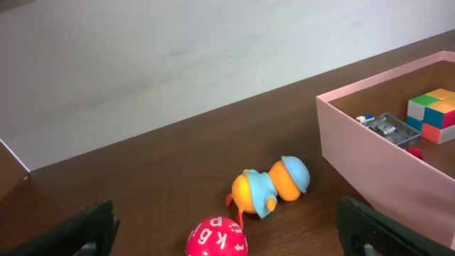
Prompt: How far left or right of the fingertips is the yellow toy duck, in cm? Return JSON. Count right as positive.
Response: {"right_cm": 3.6}

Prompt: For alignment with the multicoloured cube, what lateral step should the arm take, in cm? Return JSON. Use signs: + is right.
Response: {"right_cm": 26.6}

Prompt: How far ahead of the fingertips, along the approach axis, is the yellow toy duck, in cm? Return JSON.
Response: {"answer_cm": 15.4}

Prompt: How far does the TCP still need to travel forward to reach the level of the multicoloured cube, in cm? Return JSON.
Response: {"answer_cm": 21.0}

